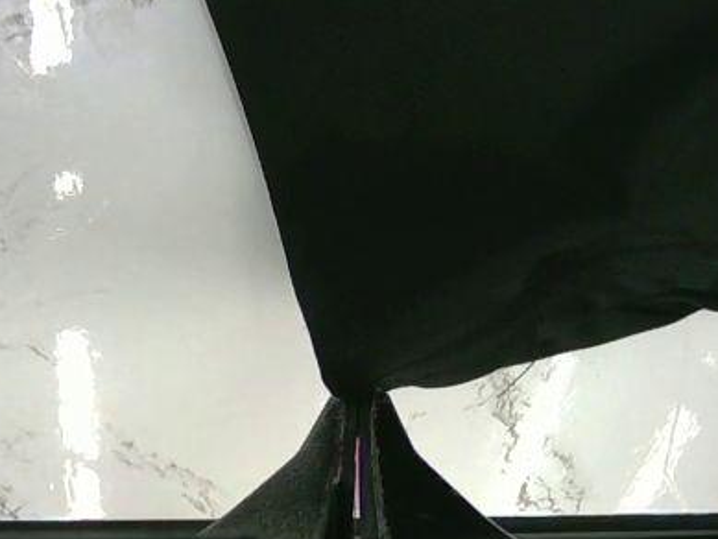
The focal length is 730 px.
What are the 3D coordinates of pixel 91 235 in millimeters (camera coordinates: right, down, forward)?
(-59, -7, 161)

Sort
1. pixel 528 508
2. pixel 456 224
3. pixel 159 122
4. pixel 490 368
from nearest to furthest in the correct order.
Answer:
pixel 159 122
pixel 456 224
pixel 490 368
pixel 528 508

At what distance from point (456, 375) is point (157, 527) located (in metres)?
0.10

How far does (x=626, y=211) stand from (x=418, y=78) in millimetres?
61

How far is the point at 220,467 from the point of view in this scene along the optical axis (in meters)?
0.21

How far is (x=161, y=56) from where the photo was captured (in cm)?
14.3

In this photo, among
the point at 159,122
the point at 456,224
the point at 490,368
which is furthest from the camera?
the point at 490,368

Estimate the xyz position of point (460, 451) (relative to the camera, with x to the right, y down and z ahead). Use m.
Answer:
(0.031, 0.056, 0.218)

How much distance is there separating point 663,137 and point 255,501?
12.6 centimetres

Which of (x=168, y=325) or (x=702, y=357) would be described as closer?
(x=168, y=325)

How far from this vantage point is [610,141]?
0.17 meters

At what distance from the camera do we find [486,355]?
0.19 m

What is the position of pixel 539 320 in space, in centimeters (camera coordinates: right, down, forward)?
(4.7, 1.3, 18.8)

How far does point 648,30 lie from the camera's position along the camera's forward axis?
0.15 m

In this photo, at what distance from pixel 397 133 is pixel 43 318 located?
0.09 metres

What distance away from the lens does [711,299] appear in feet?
0.63

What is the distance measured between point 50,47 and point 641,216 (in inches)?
5.30

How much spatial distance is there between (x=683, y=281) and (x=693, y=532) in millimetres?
126

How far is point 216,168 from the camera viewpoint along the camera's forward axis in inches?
6.21

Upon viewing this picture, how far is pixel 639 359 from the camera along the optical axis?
20.7cm

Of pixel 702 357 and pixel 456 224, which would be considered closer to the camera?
pixel 456 224

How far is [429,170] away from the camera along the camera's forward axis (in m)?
0.17

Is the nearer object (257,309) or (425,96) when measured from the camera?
(425,96)
